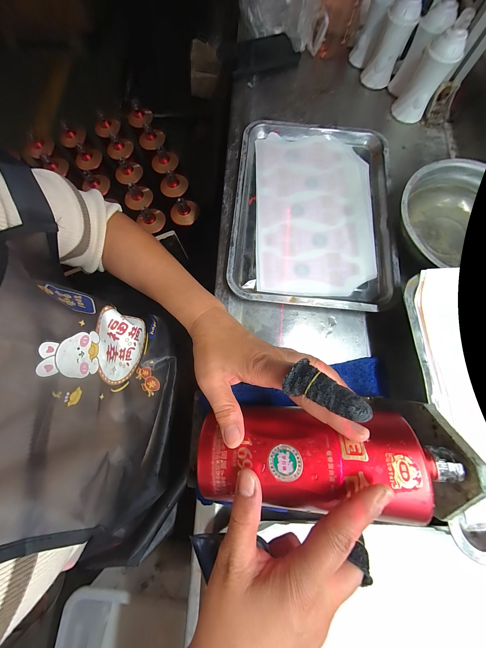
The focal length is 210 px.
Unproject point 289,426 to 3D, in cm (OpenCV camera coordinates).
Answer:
(4.1, 9.0, 18.9)

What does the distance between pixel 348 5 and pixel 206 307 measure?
659mm

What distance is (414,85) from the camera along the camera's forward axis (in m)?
0.389

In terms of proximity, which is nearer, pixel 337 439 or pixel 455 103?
pixel 337 439

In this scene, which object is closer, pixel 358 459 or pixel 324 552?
pixel 324 552

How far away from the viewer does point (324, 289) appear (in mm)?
330

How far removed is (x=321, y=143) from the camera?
39.4 centimetres

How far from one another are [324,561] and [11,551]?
188 millimetres

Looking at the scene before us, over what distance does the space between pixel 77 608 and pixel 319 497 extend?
0.886m

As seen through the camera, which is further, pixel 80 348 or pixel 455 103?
pixel 455 103

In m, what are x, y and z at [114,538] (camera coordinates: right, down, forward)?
(-0.170, 0.284, 0.278)

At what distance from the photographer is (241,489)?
15.6cm

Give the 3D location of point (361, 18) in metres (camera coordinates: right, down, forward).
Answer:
(0.251, -0.649, 0.458)

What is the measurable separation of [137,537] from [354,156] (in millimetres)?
690

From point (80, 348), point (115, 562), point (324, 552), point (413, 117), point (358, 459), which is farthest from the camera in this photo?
point (413, 117)

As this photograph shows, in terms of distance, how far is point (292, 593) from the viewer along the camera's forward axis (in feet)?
0.428

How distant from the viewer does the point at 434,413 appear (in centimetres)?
20.4

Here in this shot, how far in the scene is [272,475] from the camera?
0.546 ft

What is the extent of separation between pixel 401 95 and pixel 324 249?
37.1 centimetres

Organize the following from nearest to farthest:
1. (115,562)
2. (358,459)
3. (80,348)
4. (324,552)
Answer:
(324,552) → (358,459) → (80,348) → (115,562)

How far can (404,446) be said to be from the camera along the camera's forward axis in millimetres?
160

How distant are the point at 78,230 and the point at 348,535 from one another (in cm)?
35.5

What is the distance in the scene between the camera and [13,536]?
0.123 m
